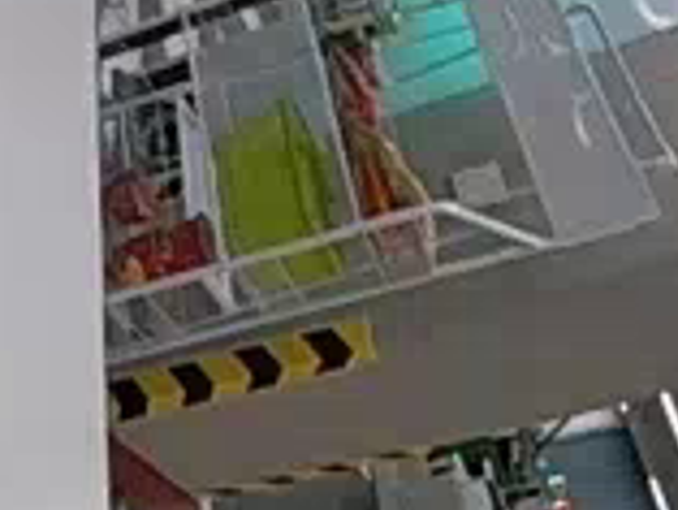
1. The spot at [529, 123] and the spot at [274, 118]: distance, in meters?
0.537 m
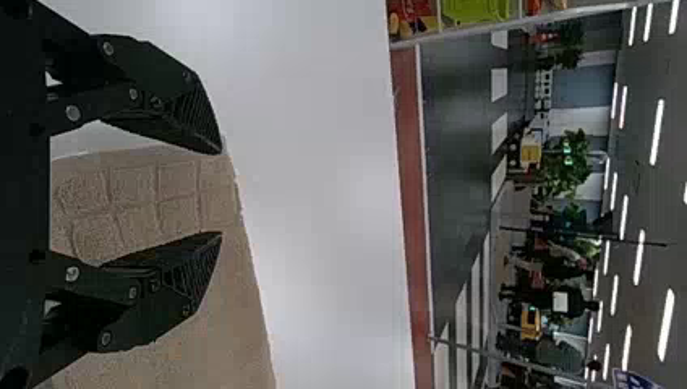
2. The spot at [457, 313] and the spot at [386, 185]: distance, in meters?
4.543 m
